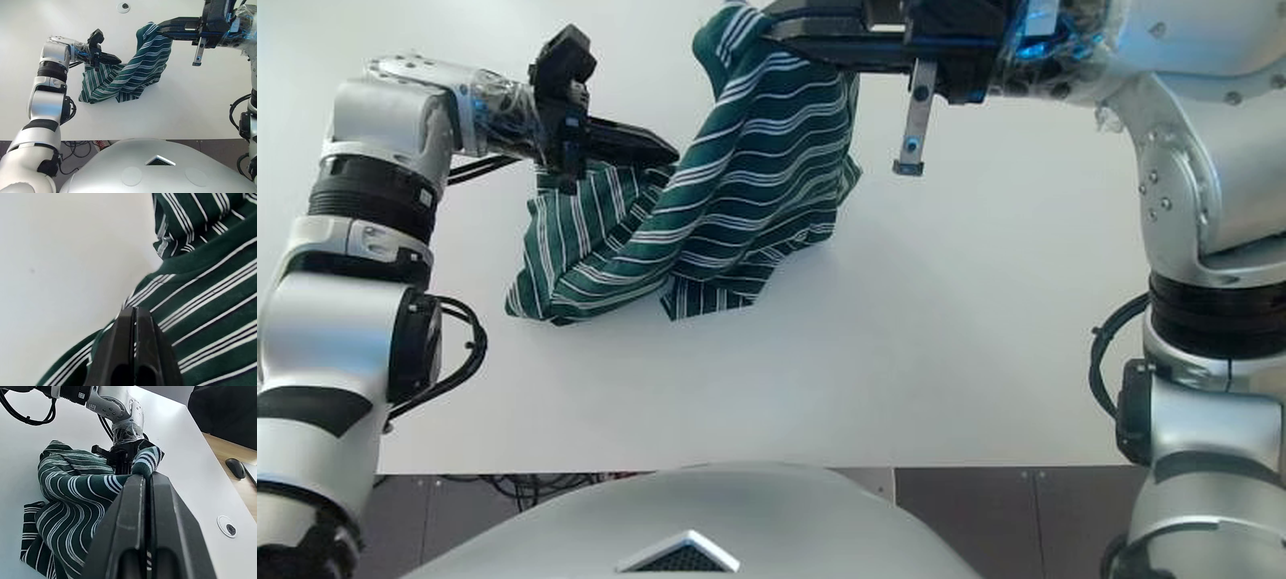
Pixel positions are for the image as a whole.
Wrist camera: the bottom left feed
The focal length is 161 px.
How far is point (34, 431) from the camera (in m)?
0.402
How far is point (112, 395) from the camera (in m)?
0.270
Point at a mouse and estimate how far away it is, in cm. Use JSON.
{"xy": [235, 468], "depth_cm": 69.0}
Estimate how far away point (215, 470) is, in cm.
63.1
